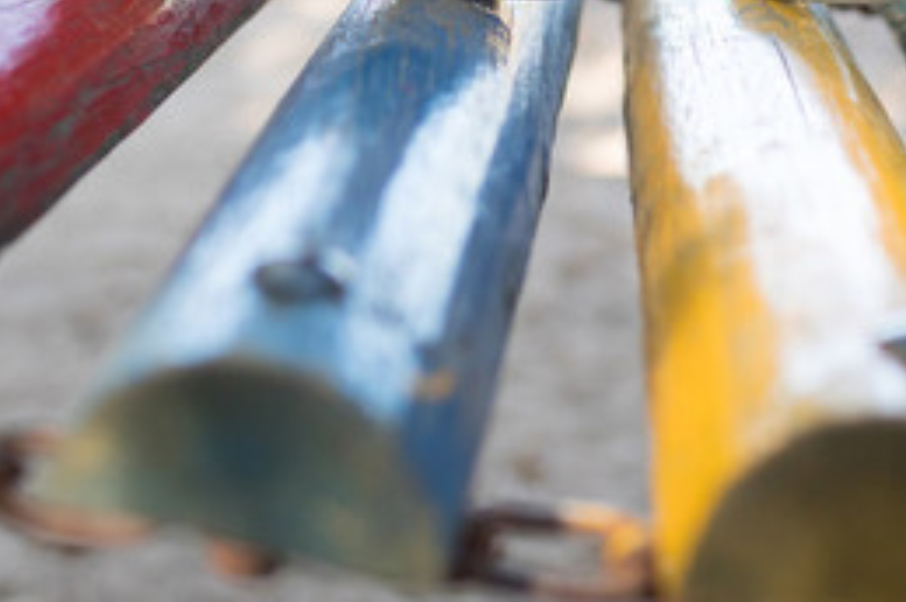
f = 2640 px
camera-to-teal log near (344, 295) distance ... 68.4 centimetres
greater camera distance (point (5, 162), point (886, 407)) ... Point (5, 162)
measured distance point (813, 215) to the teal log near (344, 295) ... 14.7 centimetres
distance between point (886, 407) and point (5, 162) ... 28.3 centimetres
